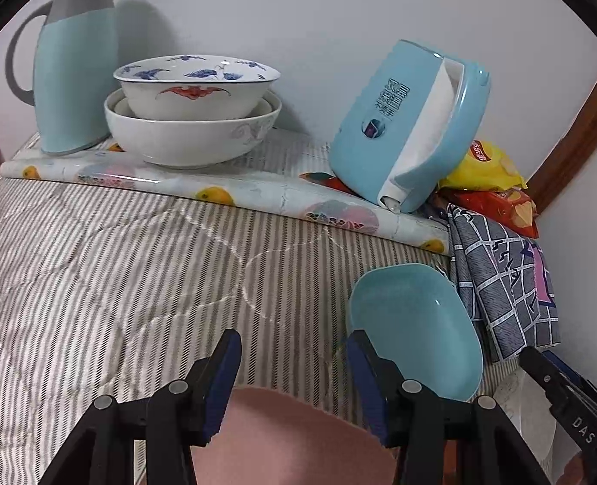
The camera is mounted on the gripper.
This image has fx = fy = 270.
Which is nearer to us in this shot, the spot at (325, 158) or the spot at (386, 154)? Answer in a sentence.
The spot at (386, 154) is closest.
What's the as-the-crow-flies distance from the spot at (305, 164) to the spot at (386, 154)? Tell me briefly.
About 11.1 cm, straight-line.
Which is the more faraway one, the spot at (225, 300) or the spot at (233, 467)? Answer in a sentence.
My answer is the spot at (225, 300).
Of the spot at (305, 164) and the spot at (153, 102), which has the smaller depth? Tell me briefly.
The spot at (153, 102), I think.
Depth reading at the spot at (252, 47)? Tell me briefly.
Roughly 28.6 cm.
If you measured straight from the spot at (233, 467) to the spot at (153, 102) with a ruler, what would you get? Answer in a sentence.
It's about 27.4 cm.
